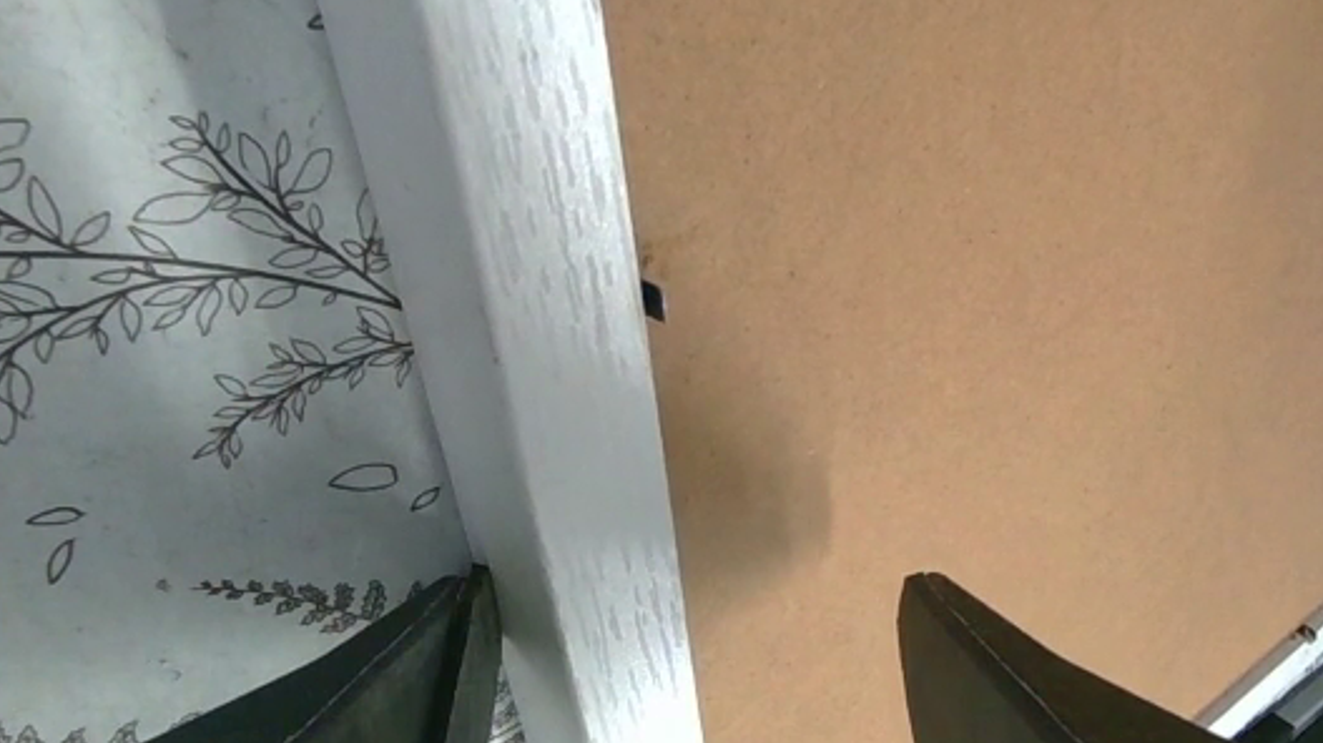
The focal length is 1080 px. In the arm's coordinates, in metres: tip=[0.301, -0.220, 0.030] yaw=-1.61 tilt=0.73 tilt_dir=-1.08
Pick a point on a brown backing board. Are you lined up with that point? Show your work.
Brown backing board: at (1100, 109)
Spot straight below the gripper: (674, 568)
Error right in the image ≈ 0.099 m
Error up in the image ≈ 0.049 m
Image right, in the arm's axes = (cos(yaw), sin(yaw)) = (cos(-1.61), sin(-1.61)) = (-0.039, -0.999)
Image up, in the arm's axes = (-sin(yaw), cos(yaw)) = (0.999, -0.039)
Move = error right × image right + error up × image up = 0.099 × (-0.039, -0.999) + 0.049 × (0.999, -0.039) = (0.045, -0.101) m
New position = tip + move = (0.301, -0.220) + (0.045, -0.101) = (0.346, -0.321) m
Length of the move = √(0.045² + (-0.101)²) = 0.111 m
Lined up (within 0.02 m)? 0.111 ≥ 0.02, so no
